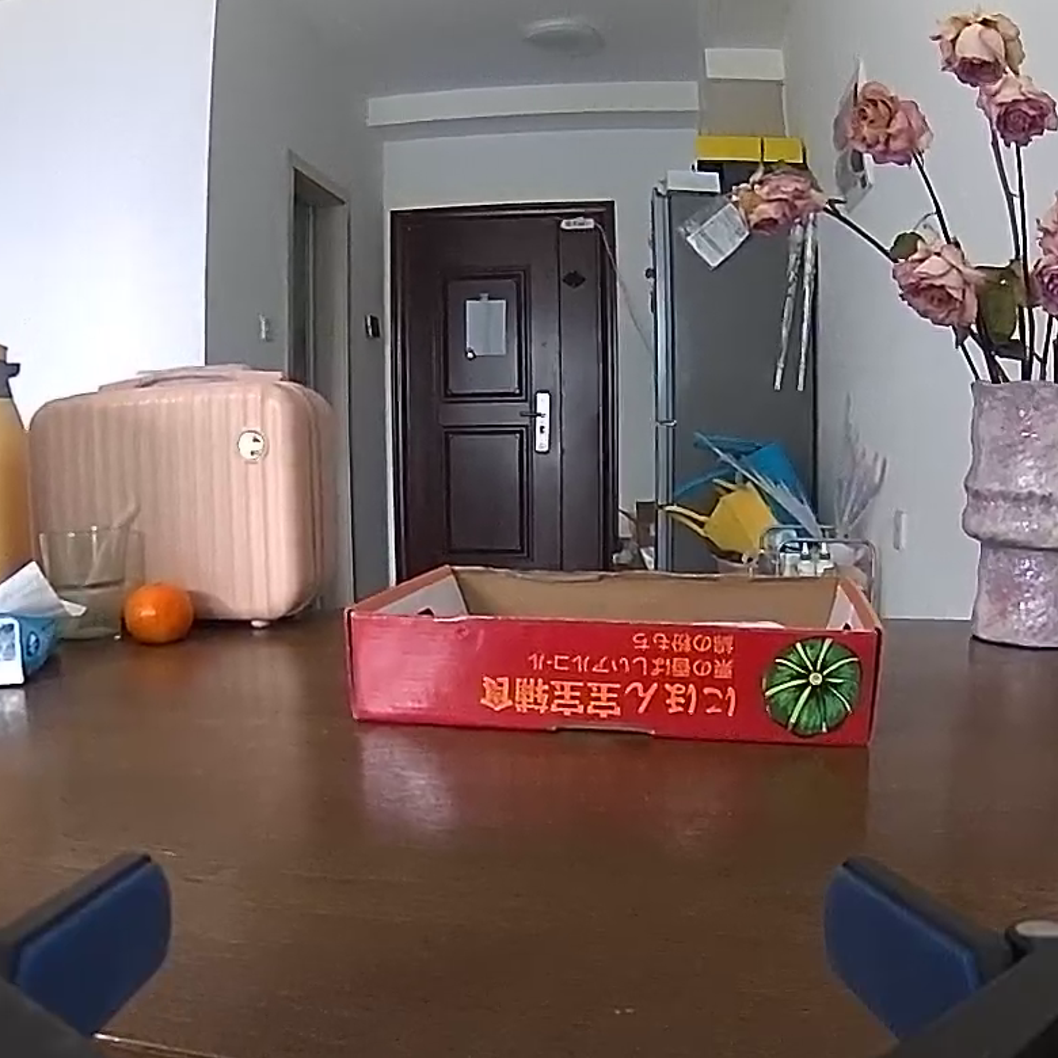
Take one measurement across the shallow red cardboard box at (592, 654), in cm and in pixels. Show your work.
Physical size ≈ 31.7 cm
Edges: (349, 649), (878, 661)
Size in pixels = √((878 − 349)² + (661 − 649)²) = 529 px
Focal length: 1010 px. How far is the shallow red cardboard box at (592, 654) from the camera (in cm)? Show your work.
Distance from the camera = focal length × physical size / size in pixels = 1010 × 31.7 / 529 = 60.5 cm
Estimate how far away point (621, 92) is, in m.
4.386
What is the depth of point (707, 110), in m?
3.728
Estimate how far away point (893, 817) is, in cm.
45.4
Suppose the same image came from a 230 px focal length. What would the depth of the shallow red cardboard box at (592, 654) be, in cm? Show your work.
Distance from the camera = focal length × physical size / size in pixels = 230 × 31.7 / 529 = 13.8 cm
